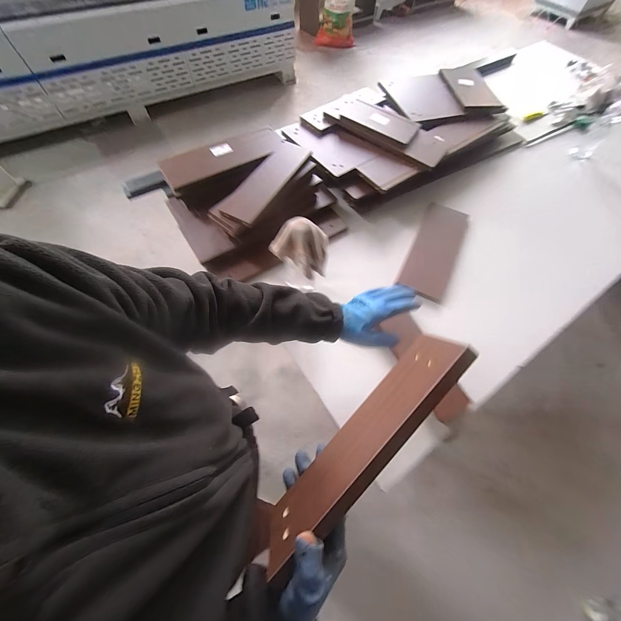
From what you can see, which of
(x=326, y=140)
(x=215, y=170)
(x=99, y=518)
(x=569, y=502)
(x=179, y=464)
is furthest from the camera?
(x=569, y=502)

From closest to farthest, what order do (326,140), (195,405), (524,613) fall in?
(195,405)
(326,140)
(524,613)

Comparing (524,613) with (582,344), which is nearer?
(524,613)

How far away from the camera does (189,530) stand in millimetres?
214

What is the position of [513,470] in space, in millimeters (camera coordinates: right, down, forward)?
(1052, 829, 1366)

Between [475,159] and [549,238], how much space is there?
448 millimetres

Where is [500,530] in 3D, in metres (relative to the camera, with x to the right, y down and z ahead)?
(0.881, 1.019, 1.224)

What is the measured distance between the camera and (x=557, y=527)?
1.23m

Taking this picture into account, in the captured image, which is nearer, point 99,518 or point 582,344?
point 99,518

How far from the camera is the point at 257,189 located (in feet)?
2.55

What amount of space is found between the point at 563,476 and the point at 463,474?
57.5 cm

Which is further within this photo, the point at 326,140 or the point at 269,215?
the point at 326,140

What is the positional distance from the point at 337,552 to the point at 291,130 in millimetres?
1200

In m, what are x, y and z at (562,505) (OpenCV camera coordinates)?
(1.242, 0.960, 1.303)

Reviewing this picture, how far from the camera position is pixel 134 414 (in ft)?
0.70

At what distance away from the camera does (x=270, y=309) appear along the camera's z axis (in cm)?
42.7

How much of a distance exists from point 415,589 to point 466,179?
1845 millimetres

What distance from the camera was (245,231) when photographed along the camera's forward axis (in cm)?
75.1

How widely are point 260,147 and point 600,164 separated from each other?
1501mm

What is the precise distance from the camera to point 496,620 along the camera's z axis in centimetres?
108.7

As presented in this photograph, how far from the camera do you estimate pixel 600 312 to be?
1706mm

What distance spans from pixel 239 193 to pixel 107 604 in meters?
0.79

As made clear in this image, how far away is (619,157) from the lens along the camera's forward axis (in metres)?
1.21
